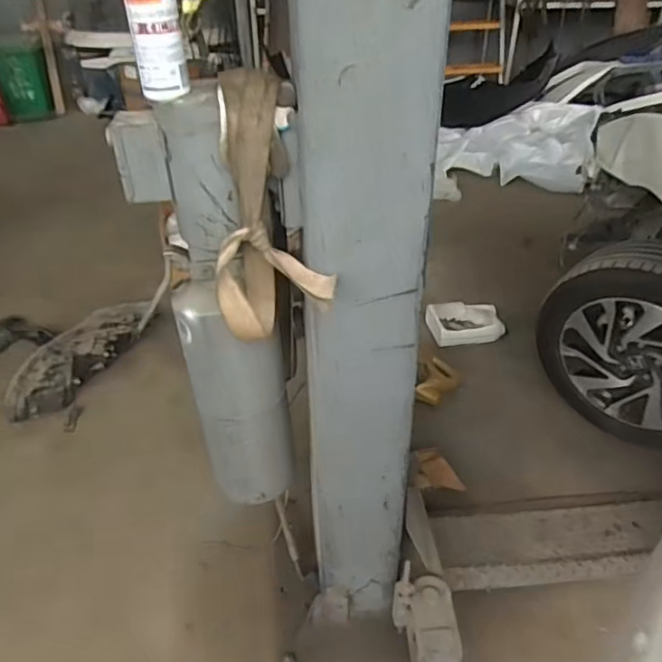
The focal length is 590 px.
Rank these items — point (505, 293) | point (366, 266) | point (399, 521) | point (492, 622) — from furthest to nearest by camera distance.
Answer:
point (505, 293), point (492, 622), point (399, 521), point (366, 266)

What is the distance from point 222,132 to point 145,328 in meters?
1.634

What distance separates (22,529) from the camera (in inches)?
63.41

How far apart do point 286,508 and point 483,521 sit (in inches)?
27.31

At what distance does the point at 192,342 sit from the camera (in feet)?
3.230

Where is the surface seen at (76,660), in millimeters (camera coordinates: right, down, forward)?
(-650, 841, 1501)

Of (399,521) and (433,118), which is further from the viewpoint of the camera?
(399,521)

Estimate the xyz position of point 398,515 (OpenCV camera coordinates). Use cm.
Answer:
(14.1, 38.7, 123.2)

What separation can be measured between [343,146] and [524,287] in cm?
203.5

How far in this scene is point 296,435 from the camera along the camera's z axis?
1.265 m

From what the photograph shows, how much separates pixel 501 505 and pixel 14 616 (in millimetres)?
1410

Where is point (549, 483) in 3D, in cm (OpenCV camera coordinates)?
(69.8, 48.7, 187.9)

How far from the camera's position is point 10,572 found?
155.0 centimetres

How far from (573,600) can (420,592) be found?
1.384 ft

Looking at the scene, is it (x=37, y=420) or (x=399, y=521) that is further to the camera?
(x=37, y=420)

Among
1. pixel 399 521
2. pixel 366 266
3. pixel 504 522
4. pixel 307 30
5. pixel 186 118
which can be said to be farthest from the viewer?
pixel 504 522

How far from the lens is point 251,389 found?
1.043m

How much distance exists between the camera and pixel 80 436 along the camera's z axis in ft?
6.891

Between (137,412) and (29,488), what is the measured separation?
1.537 feet

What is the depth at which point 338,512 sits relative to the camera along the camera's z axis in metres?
1.186

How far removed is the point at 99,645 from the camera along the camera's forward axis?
152.6cm

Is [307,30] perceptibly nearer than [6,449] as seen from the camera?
Yes

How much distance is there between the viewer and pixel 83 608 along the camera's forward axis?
155.9 cm
